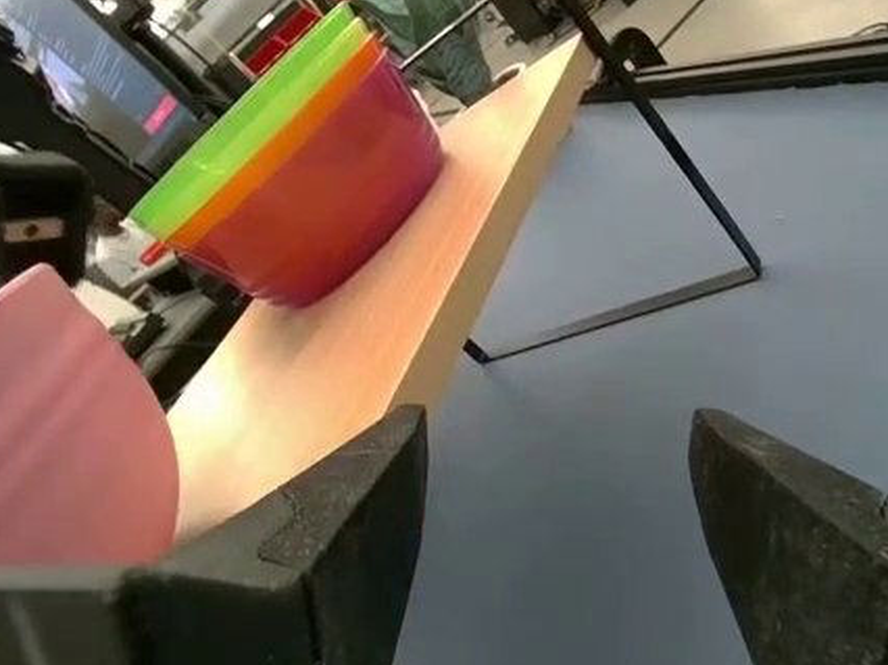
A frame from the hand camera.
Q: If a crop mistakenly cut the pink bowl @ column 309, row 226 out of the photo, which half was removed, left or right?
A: left
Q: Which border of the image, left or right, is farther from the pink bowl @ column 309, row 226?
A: right
